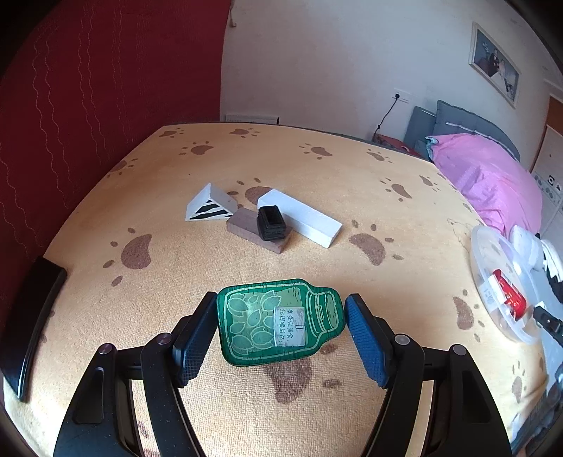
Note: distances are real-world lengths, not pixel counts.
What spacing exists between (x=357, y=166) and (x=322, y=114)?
134.0 centimetres

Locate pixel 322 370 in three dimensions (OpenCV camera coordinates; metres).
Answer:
(0.029, 0.093, 0.132)

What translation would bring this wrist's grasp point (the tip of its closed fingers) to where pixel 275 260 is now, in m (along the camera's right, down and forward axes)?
(-0.006, -0.015, 0.065)

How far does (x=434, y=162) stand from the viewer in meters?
1.225

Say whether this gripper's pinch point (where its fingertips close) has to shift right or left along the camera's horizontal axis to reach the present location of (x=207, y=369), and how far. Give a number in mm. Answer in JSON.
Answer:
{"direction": "left", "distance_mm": 50}

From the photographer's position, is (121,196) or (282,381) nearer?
(282,381)

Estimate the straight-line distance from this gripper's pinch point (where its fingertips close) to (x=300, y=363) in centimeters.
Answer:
5.5

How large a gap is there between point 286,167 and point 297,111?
1.380 m

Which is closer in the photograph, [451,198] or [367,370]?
[367,370]

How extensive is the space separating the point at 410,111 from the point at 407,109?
3.6cm

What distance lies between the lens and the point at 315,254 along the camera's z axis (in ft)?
0.679

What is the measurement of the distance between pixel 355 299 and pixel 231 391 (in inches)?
3.93

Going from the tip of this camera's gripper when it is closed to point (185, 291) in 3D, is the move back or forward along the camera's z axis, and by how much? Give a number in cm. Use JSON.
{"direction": "forward", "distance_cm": 3.1}

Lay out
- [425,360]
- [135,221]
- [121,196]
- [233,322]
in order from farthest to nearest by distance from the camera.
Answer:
[121,196]
[135,221]
[233,322]
[425,360]

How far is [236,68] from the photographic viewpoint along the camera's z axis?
114.5 centimetres

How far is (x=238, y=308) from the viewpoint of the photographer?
0.325ft

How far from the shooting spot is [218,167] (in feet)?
0.975

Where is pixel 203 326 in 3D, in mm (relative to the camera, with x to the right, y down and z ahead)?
(-35, 38, 86)

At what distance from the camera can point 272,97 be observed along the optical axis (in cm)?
133.0

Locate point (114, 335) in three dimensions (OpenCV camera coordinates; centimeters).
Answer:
(-13.1, 7.5, 12.0)

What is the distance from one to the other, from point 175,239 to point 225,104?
1.544m

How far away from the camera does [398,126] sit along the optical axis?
1.453m

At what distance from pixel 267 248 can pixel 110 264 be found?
160 millimetres

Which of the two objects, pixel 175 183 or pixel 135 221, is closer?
pixel 135 221

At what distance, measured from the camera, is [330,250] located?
21.4cm

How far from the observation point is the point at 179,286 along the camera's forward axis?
0.163 metres

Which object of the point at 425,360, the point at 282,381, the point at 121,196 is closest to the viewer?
the point at 425,360
